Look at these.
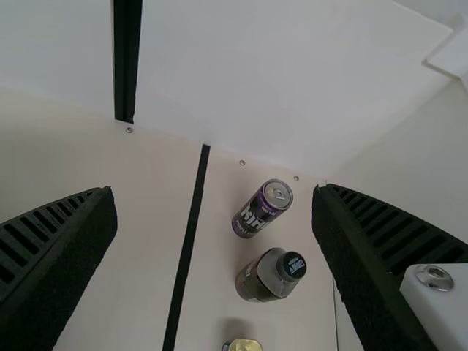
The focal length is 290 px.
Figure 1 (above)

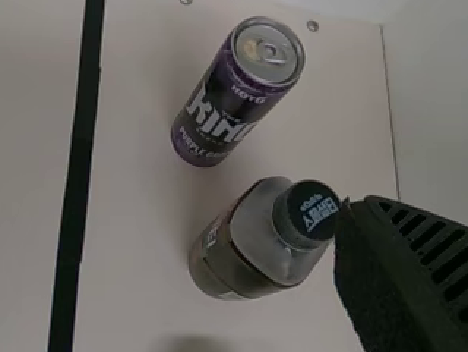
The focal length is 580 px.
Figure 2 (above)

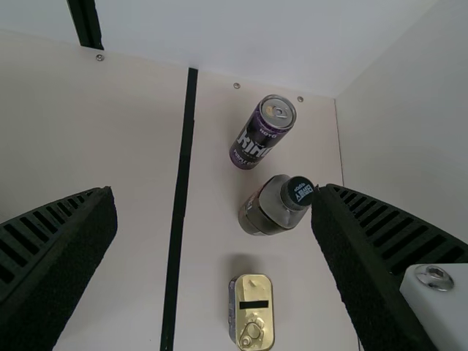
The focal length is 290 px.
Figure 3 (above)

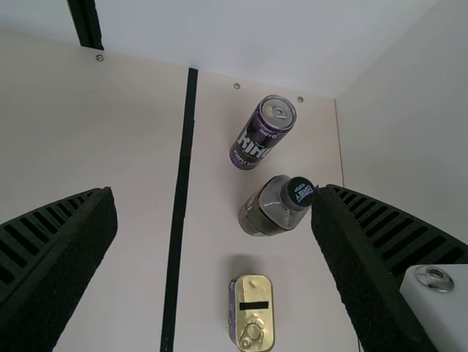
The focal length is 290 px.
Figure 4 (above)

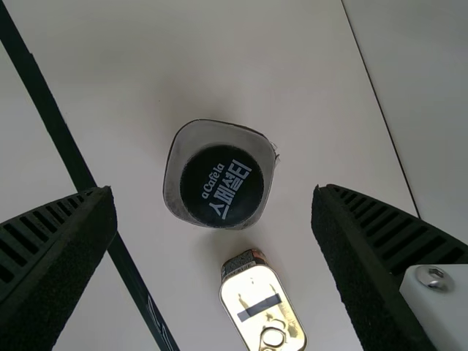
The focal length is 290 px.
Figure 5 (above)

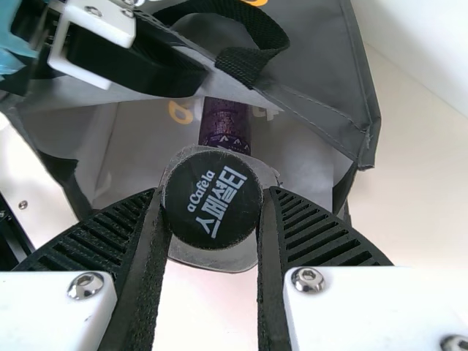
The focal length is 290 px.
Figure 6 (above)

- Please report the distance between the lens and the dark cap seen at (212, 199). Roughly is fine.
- Around 4 in.
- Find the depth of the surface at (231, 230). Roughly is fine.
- The camera is 4 in from the surface at (231, 230).
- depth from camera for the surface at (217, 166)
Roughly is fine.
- Roughly 4 in from the viewpoint.
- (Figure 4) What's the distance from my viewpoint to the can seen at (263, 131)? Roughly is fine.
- I'd say 16 in.
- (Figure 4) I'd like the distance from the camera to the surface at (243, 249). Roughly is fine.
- Roughly 19 in from the viewpoint.
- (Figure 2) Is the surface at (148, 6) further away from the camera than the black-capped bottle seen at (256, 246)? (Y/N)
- Y.
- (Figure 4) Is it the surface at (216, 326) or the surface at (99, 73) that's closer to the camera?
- The surface at (216, 326).
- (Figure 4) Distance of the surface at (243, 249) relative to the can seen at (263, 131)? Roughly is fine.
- It comes to 8 in.
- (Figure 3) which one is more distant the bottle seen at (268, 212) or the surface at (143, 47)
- The surface at (143, 47) is the more distant one.
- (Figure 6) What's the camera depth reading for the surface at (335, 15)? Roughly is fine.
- It's roughly 10 in from the lens.
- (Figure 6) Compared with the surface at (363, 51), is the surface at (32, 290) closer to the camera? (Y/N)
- Y.
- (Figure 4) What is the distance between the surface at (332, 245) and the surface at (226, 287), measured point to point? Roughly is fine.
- About 15 in.
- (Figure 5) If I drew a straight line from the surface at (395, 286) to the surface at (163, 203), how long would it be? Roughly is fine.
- Roughly 10 in.
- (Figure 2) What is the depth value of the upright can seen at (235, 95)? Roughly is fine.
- It's 16 in away.
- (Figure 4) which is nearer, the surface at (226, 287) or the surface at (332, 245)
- the surface at (332, 245)
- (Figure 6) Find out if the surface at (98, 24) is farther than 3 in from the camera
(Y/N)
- Y.
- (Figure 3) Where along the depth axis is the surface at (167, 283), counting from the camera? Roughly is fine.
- Maybe 17 in.
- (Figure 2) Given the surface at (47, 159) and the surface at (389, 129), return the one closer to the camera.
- Going with the surface at (47, 159).
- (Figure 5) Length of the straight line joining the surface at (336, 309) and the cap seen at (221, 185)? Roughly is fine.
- That's roughly 11 in.
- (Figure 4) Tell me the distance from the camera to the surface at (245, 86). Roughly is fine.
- 23 in from the camera.
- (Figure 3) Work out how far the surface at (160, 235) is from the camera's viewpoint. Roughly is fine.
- I'd say 17 in.
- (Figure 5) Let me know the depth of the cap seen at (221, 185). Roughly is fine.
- Depth: 5 in.
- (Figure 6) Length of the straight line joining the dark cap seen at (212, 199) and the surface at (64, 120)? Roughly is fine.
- I'd say 7 in.
